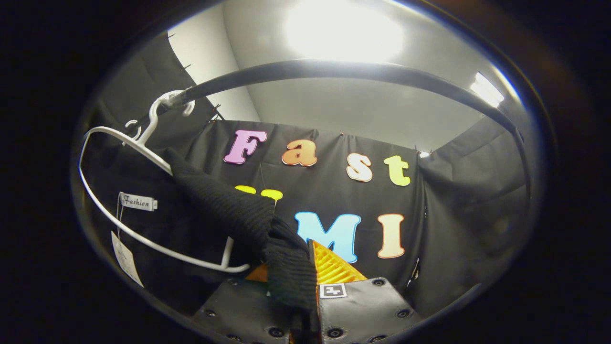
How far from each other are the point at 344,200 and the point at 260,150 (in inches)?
24.65

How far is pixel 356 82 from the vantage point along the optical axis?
153.1 centimetres

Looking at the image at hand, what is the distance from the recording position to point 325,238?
2.094 feet

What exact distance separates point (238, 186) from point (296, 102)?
1.90 meters

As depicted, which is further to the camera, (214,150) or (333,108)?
(333,108)

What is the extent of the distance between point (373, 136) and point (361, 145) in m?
1.65

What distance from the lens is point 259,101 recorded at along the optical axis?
7.134 ft

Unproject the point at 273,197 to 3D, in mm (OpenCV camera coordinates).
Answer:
(-169, 126, 761)

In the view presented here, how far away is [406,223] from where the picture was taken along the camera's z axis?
0.67 metres

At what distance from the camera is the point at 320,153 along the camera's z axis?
0.97 meters

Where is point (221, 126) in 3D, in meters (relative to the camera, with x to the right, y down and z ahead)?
(-0.708, -0.465, 1.072)

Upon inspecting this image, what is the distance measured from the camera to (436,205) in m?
0.62

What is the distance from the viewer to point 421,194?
30.13 inches

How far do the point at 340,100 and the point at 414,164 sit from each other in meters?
1.51

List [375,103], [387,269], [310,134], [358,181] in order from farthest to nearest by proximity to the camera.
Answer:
[375,103]
[310,134]
[358,181]
[387,269]

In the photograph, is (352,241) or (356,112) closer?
(352,241)

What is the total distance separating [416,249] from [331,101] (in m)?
2.17

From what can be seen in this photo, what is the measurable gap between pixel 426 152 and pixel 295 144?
3.591 ft

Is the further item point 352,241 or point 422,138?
point 422,138

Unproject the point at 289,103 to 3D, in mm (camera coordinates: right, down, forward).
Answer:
(-274, -1281, 2163)

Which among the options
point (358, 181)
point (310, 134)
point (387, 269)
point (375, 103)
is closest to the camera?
point (387, 269)

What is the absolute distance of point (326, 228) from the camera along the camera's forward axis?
26.40 inches

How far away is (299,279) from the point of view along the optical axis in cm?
6.7
